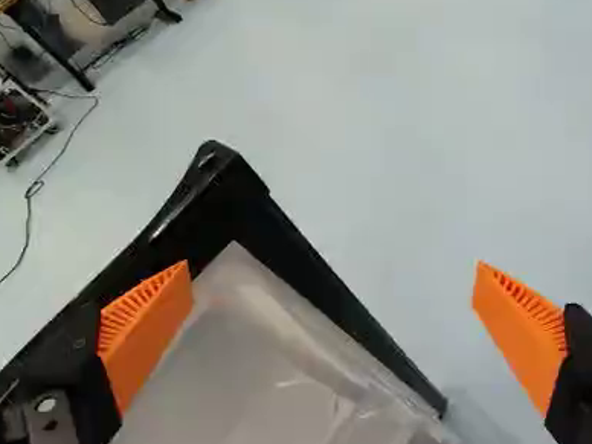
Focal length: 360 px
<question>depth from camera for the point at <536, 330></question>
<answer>12.5 cm</answer>
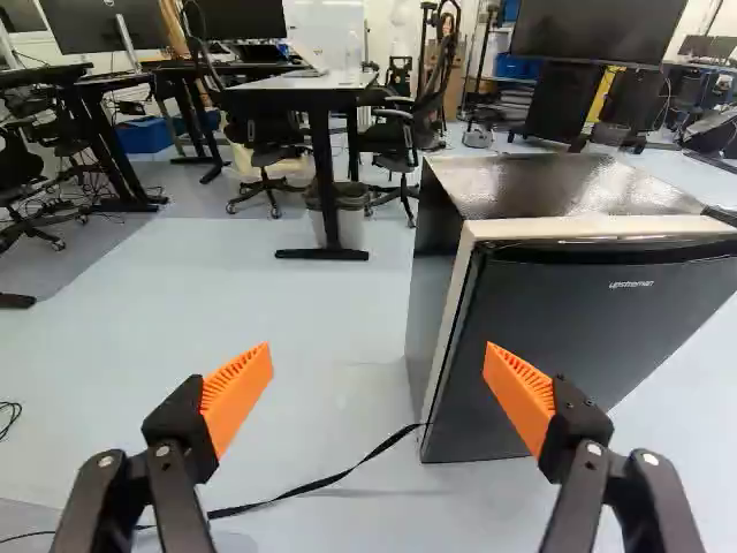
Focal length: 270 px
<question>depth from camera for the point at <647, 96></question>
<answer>320.9 cm</answer>
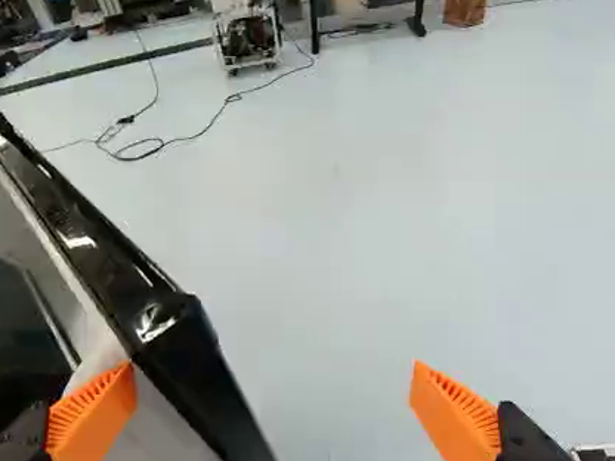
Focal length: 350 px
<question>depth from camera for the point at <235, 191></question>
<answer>177.6 cm</answer>
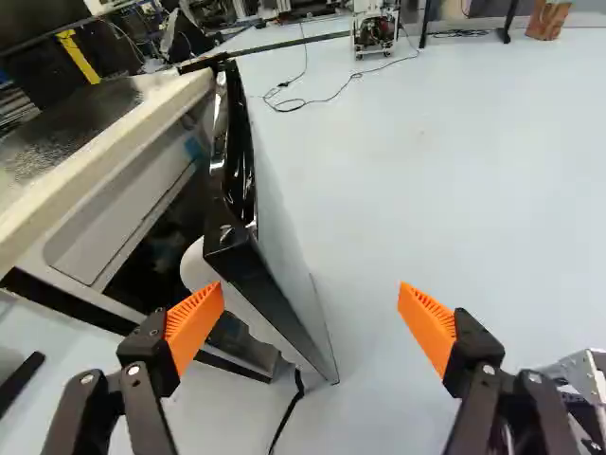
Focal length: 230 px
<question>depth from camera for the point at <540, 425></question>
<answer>8.0 cm</answer>
